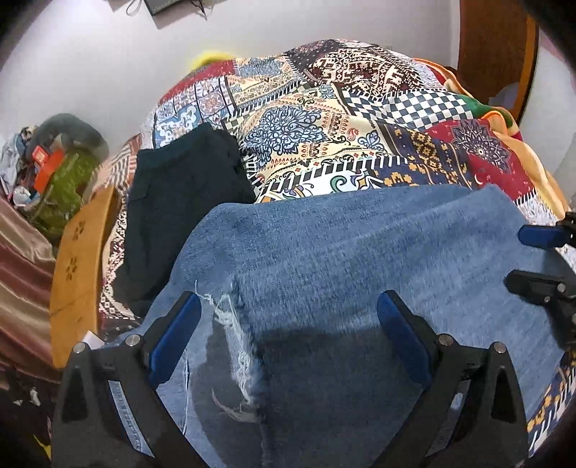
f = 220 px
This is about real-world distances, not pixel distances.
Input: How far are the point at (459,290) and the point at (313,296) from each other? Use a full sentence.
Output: The distance separating the point at (459,290) and the point at (313,296) is roughly 3.5 inches.
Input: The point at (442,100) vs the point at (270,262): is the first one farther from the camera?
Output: Yes.
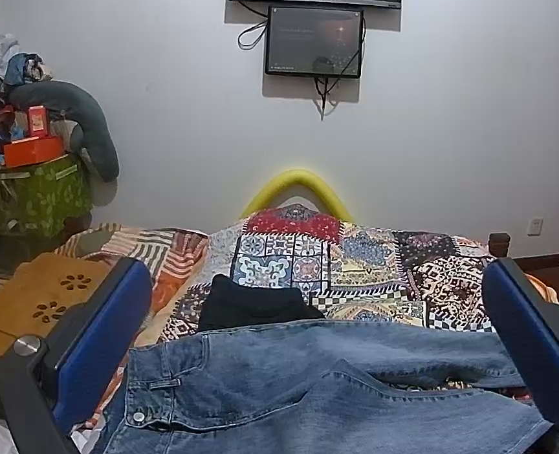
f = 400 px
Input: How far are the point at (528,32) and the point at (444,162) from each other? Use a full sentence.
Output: The distance separating the point at (528,32) and the point at (444,162) is roughly 30.8 inches.
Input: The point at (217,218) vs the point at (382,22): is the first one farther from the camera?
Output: Yes.
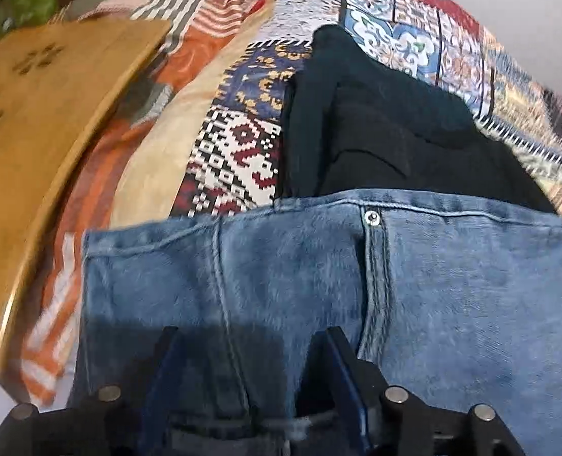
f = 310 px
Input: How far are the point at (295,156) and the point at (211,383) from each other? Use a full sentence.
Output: The distance separating the point at (295,156) and the point at (211,383) is roughly 6.1 inches.
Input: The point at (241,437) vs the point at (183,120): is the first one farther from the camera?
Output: No.
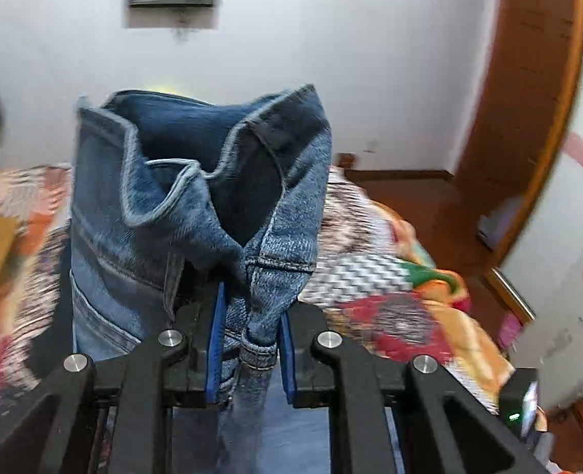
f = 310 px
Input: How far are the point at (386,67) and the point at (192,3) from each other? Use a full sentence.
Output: The distance separating the point at (386,67) and the point at (192,3) is roughly 45.1 inches.
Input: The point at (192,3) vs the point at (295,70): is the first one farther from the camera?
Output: No.
